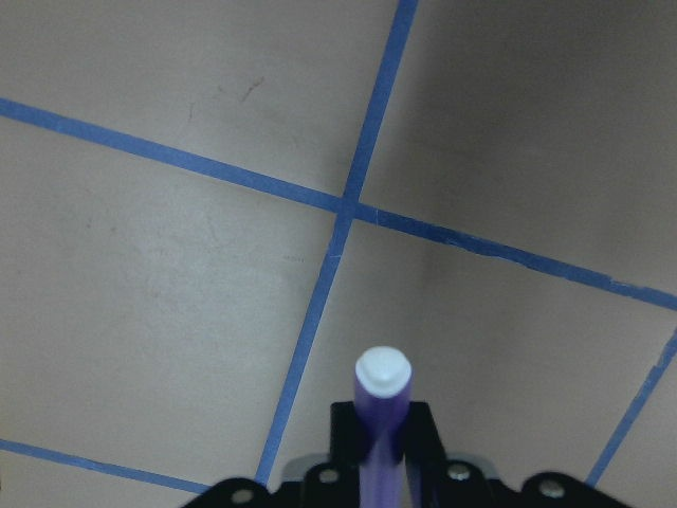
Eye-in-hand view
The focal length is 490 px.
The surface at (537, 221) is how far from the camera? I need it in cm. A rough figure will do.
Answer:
That's 30 cm.
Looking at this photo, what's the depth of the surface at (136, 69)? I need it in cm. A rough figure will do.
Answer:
Approximately 27 cm.
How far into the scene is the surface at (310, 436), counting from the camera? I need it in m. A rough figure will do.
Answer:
I'd estimate 0.35 m.
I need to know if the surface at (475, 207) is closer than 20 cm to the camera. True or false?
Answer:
False.
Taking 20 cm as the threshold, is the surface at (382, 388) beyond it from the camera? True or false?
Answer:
False.
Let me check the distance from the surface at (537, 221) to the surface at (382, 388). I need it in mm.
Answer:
It comes to 209 mm.
